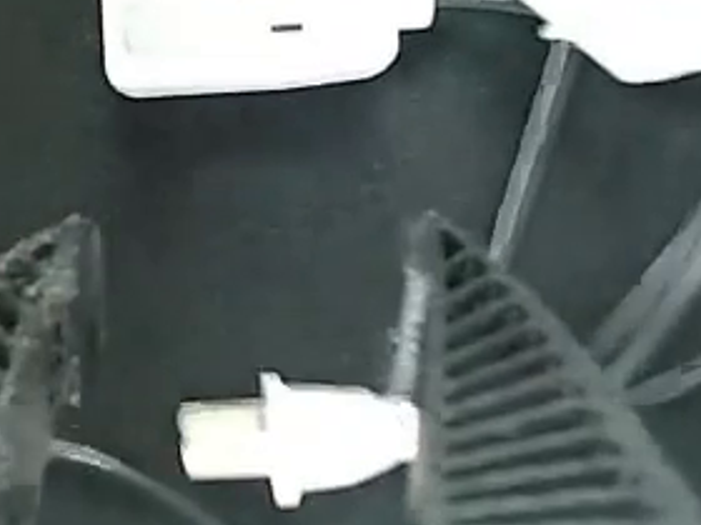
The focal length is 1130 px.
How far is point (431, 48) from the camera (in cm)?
20.8
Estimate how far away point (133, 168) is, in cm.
20.7
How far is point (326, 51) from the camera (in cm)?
18.6
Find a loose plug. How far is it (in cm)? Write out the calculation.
Position in the image: (289, 438)
Edge pixels: (285, 509), (304, 383)
Apparent size = sqrt((304 - 285)^2 + (509 - 383)^2) = 127 px
Physical size ≈ 2.3 cm
Depth = focal length * physical size / apparent size = 1130 * 2.3 / 127 = 20.5 cm
